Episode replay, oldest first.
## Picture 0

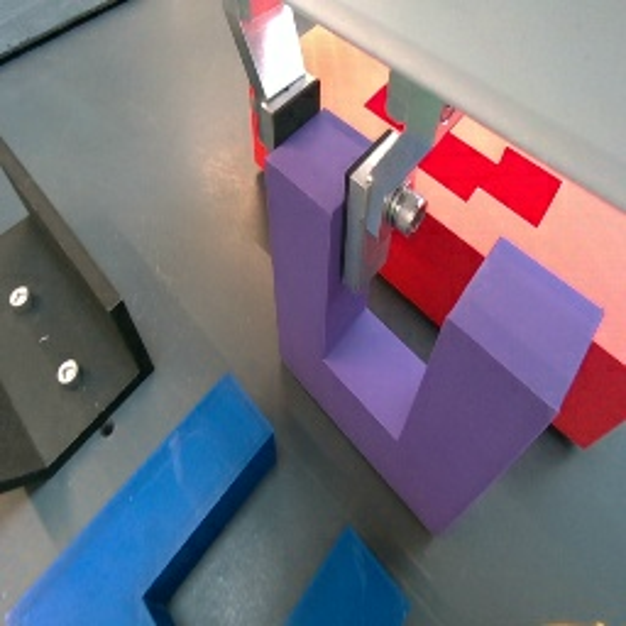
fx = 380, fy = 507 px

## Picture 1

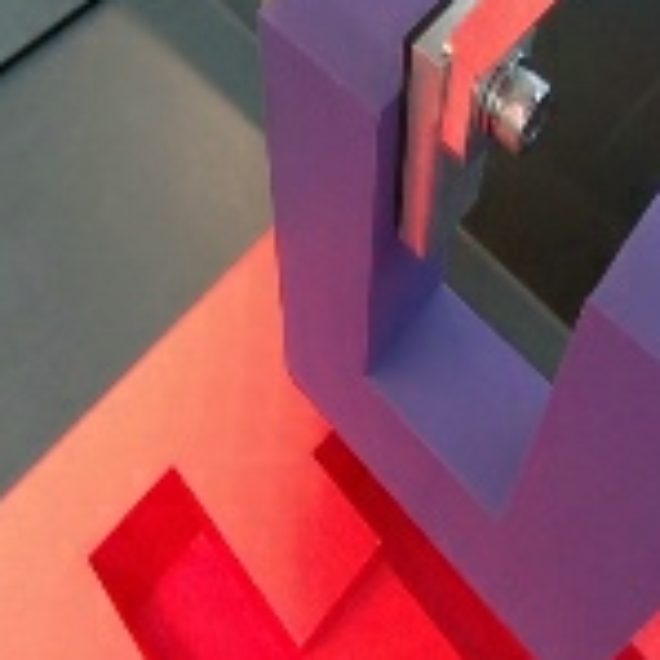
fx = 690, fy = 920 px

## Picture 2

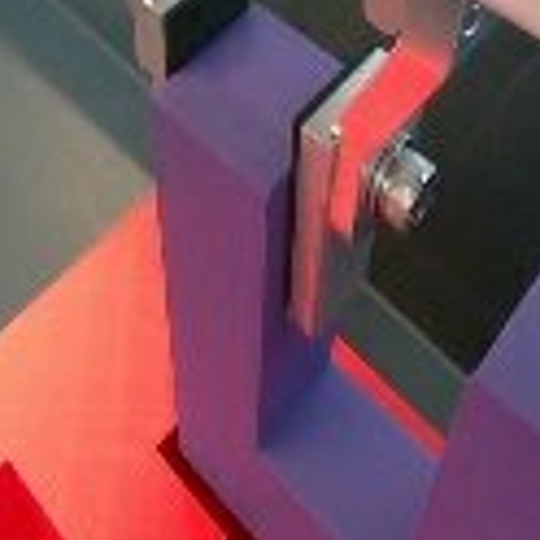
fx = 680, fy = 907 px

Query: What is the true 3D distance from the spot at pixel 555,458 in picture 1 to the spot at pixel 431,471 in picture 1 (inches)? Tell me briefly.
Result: Around 1.9 inches, point to point.
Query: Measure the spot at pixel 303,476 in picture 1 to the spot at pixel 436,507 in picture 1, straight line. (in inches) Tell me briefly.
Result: 2.1 inches
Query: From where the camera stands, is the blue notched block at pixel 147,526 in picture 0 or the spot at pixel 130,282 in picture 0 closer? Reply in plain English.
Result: The blue notched block at pixel 147,526 in picture 0, it seems.
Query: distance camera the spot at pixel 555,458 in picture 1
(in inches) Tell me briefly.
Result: It's roughly 5.2 inches from the lens.
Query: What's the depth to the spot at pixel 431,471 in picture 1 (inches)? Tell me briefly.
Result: Somewhere near 7.0 inches.
